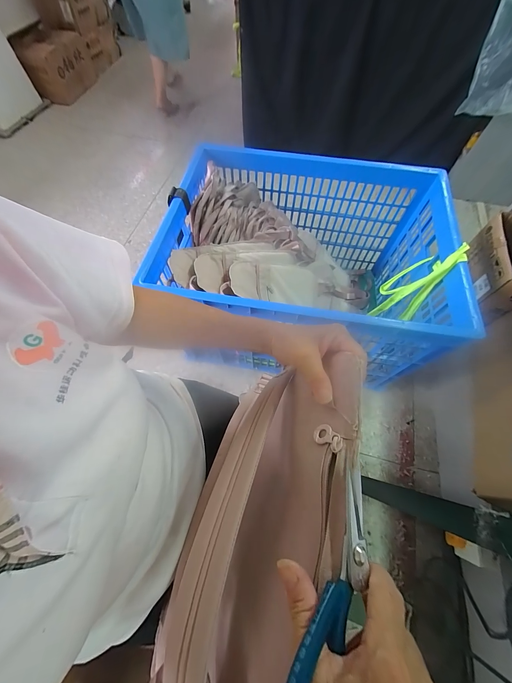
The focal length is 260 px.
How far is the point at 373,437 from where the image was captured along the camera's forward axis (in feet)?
3.157

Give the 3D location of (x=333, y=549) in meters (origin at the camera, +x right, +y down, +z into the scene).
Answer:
(0.056, 0.147, 0.187)

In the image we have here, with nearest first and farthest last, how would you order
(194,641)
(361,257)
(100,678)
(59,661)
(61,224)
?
(59,661), (194,641), (61,224), (100,678), (361,257)

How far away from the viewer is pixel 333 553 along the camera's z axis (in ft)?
0.609

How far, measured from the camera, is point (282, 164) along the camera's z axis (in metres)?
0.930

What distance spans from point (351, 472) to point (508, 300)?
0.900 m

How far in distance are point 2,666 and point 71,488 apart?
8.0 cm

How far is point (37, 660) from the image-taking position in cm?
15.4

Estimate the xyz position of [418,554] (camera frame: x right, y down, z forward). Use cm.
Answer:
(49.4, 64.4, 80.1)

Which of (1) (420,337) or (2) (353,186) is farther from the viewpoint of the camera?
(2) (353,186)

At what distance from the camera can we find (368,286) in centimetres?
123.7

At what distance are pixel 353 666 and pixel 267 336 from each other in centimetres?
23.7

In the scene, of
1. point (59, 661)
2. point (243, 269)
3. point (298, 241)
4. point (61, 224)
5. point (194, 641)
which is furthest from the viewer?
point (298, 241)

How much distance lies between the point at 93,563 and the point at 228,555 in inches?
3.92

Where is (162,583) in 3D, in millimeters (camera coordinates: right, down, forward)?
(-112, 288, 316)

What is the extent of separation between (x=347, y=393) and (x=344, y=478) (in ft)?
0.229

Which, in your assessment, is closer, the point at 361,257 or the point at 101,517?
the point at 101,517

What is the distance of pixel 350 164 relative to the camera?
896mm

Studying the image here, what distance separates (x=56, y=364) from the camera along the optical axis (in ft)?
0.597

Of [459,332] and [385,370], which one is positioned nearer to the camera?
[459,332]

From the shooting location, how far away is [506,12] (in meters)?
0.958

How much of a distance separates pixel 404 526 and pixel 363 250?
106.4 centimetres

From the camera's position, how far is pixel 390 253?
1.134 metres
